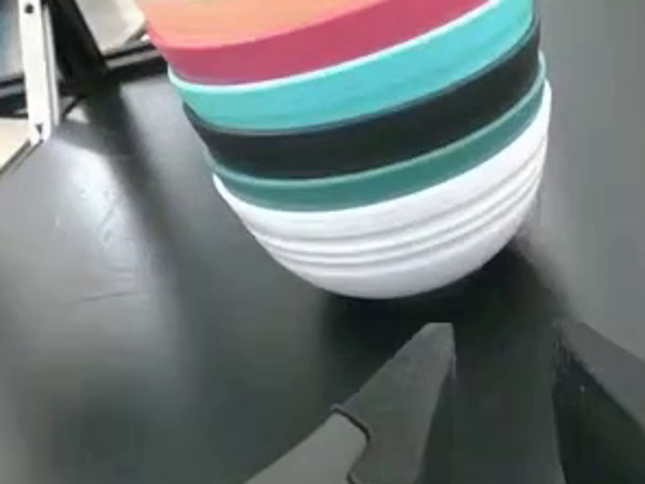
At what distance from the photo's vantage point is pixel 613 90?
1.421 feet

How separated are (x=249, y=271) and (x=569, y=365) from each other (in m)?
0.312

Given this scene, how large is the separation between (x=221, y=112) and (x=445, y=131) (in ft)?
0.259

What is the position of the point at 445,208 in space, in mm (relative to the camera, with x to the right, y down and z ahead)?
(47, -13, 263)

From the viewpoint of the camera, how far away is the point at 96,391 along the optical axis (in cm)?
34.9

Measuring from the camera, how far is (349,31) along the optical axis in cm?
22.3

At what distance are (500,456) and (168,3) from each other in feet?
0.621

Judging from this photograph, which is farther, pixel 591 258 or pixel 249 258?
pixel 249 258

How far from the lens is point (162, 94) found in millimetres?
693

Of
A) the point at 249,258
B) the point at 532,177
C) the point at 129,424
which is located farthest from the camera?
the point at 249,258

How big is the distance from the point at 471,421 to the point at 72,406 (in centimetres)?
19.0

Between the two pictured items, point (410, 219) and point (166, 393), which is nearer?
point (410, 219)

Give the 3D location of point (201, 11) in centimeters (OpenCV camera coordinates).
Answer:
(-3.7, -7.3, 22.8)

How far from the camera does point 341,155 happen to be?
0.815ft

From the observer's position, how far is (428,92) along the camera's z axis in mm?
236

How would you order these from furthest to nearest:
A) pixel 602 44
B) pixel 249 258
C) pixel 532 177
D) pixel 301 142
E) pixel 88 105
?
pixel 88 105 > pixel 602 44 > pixel 249 258 > pixel 532 177 > pixel 301 142

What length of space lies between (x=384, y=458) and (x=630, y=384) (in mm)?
33

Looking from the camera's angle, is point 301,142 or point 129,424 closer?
point 301,142

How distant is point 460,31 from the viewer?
0.229 metres

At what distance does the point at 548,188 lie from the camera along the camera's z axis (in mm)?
366

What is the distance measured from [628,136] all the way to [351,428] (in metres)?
0.365

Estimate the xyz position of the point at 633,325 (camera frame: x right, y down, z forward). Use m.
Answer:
(0.125, 0.034, 0.269)

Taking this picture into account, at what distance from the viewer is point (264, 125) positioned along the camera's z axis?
0.812 ft
